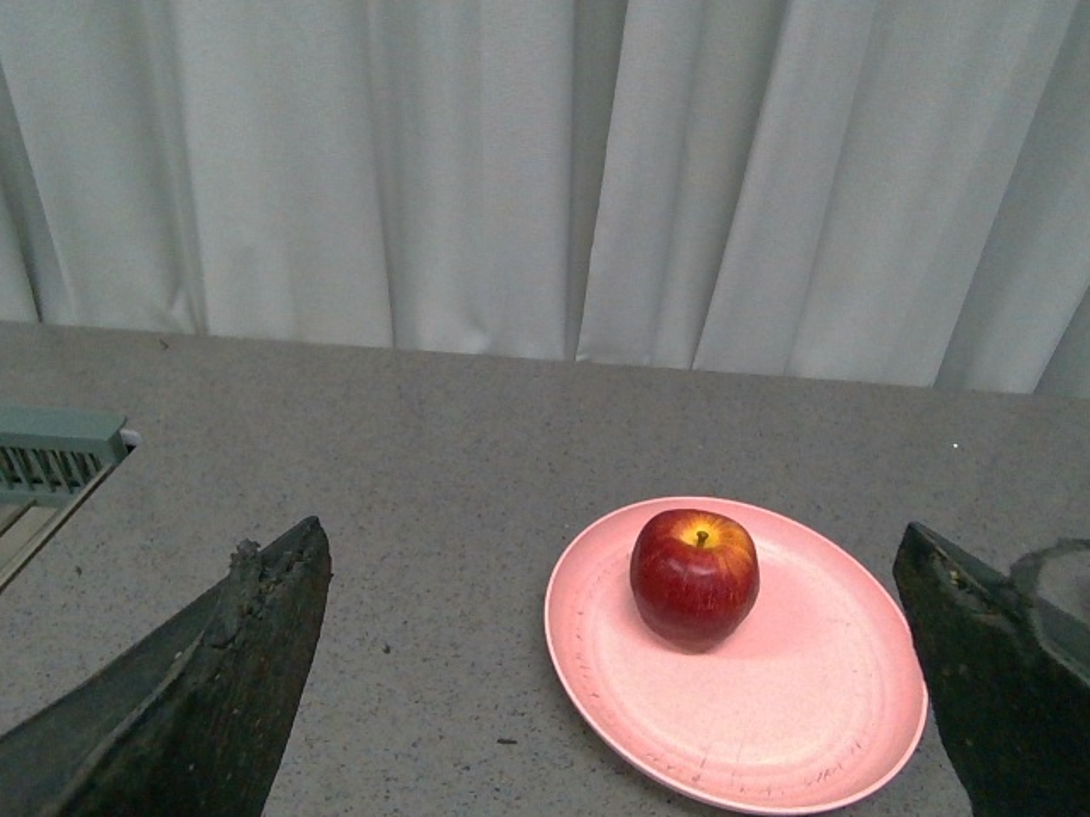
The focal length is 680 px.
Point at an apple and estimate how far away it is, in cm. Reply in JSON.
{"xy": [695, 576], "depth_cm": 39.0}
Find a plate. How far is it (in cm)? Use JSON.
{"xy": [799, 697], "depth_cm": 39.9}
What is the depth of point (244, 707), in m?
0.08
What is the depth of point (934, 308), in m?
0.69
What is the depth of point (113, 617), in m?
0.43
